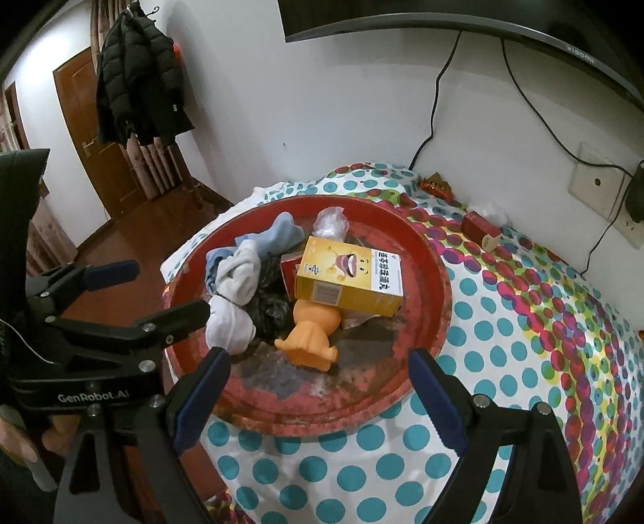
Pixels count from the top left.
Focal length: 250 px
To get the dark coat to the dotted cloth at column 347, row 481, which way does it have to go in the frame: down or up? Down
does moving the dark coat to the yellow box at column 338, row 273 mean bringing it closer to the camera or farther from the camera? Closer
Would you say the dark coat is closer to the viewer than the dotted cloth at column 347, row 481, or farther from the viewer? Farther
Is the yellow box at column 338, row 273 less than 8 cm wide from edge to edge? Yep
Vertical direction only, in the image: which way is the yellow box at column 338, row 273 from the dark coat, up or down? Down
The yellow box at column 338, row 273: which way does the dark coat have to move to get there, right or left? Right
In terms of the image's left and right, which way does the dark coat go to reach the dotted cloth at column 347, row 481? Right
